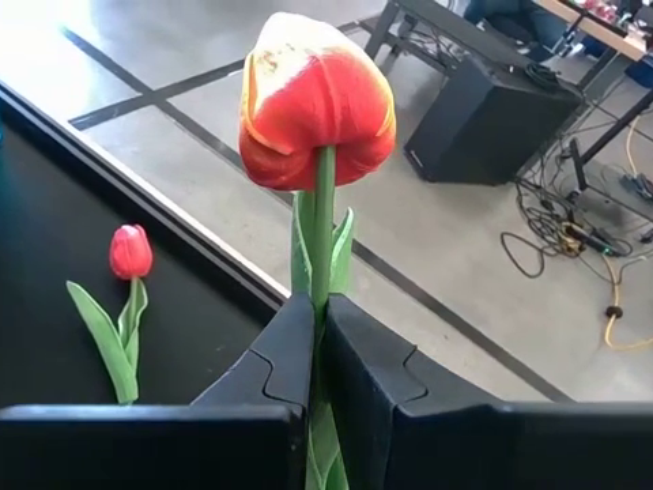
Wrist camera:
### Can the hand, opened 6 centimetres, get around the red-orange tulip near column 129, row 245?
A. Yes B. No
A

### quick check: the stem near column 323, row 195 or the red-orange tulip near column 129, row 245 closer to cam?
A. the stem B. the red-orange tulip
A

